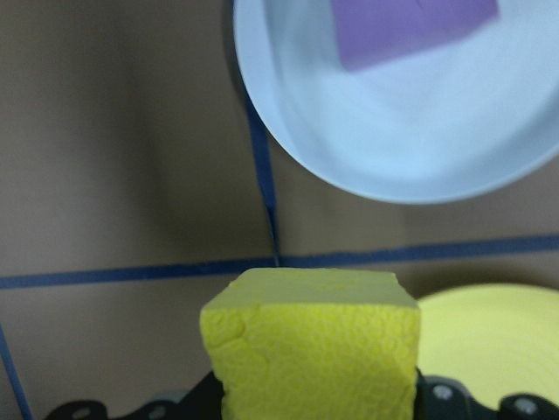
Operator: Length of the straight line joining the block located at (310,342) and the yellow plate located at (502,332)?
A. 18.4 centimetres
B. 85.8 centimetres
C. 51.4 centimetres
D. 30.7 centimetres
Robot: A.
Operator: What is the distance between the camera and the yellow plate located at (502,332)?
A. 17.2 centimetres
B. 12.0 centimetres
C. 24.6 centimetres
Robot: C.
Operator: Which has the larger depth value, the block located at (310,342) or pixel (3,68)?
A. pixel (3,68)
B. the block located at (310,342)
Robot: A.
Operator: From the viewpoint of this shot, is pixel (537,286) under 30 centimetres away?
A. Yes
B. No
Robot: A.
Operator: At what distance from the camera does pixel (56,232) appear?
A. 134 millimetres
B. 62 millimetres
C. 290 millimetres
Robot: C.
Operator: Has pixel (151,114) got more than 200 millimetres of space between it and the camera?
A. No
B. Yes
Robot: B.
